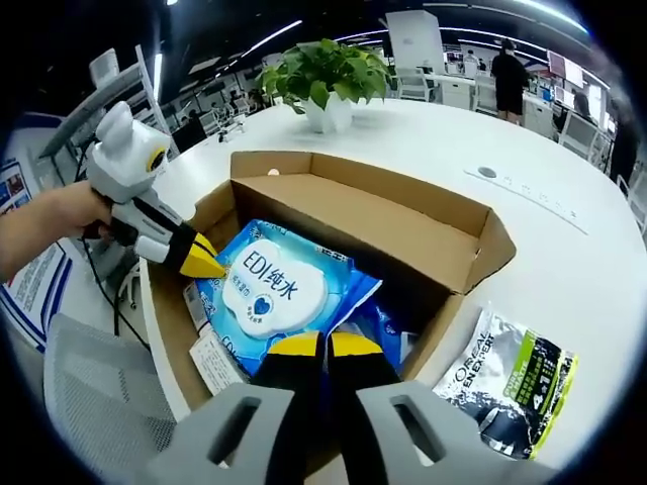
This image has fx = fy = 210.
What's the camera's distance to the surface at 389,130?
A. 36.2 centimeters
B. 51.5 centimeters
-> B. 51.5 centimeters
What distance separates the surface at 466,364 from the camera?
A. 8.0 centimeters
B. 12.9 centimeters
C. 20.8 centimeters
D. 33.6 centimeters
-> B. 12.9 centimeters
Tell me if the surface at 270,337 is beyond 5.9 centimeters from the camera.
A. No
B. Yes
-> B. Yes
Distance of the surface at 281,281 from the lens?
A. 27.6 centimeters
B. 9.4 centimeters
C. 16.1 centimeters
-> C. 16.1 centimeters
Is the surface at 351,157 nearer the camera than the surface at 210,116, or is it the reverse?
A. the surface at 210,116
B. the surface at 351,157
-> B. the surface at 351,157
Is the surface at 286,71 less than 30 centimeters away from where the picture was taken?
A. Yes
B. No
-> B. No
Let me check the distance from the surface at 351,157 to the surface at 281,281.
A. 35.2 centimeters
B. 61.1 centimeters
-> A. 35.2 centimeters
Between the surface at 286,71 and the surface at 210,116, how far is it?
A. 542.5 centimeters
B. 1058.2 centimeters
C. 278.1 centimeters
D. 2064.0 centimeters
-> A. 542.5 centimeters
